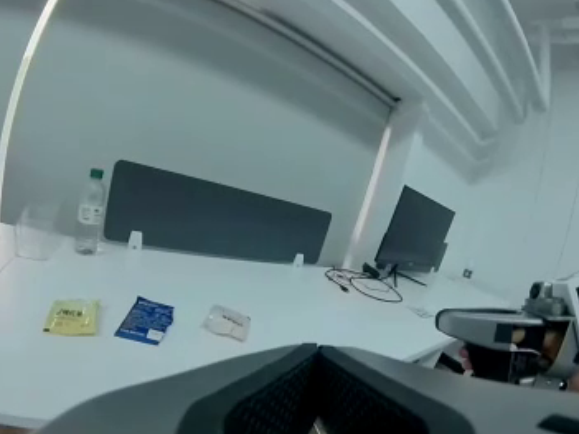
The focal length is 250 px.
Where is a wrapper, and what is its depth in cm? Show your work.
Pixel: (228, 322)
Edges: (206, 316), (247, 330)
Apparent span = √((247 − 206)² + (330 − 316)²) = 43 px
Actual span ≈ 8.7 cm
Distance from the camera = focal length × actual span ÷ apparent span = 250 × 8.7 ÷ 43 = 50.6 cm
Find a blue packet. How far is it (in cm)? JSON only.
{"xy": [147, 319], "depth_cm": 38.6}
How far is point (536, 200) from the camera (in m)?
1.583
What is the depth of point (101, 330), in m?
0.317
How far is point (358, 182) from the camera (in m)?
1.461
